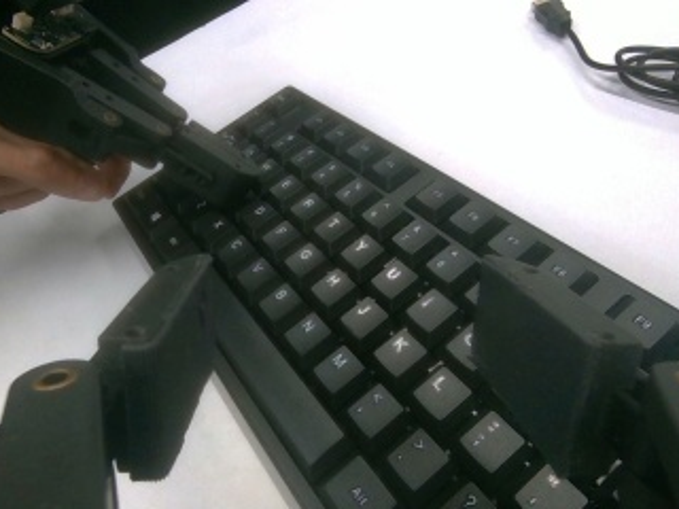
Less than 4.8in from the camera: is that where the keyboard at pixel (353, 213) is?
no
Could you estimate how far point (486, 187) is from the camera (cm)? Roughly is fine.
23cm
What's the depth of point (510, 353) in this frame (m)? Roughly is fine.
0.09m
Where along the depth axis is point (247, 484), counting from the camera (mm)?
159mm
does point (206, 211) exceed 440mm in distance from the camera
no
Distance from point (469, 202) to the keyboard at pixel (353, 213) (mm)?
48mm
